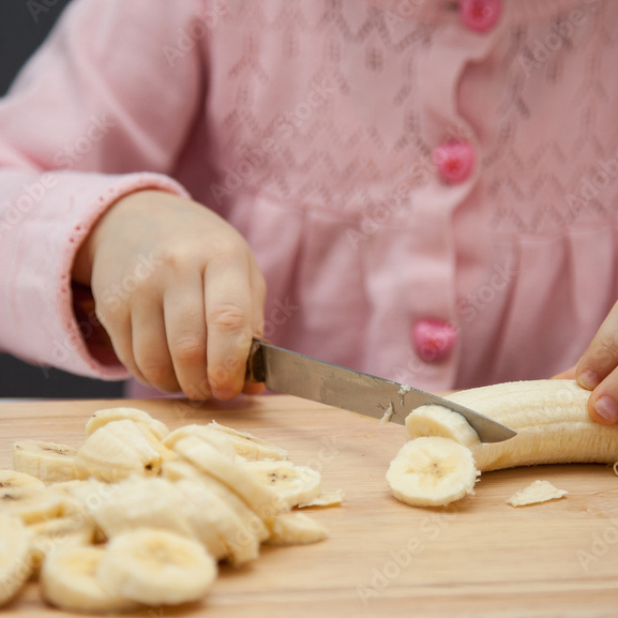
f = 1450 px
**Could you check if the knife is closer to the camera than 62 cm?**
Yep.

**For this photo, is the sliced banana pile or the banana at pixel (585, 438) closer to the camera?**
The sliced banana pile.

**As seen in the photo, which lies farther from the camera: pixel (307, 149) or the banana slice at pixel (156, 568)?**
Pixel (307, 149).

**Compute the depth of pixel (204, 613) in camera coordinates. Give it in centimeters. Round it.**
Roughly 39 cm.

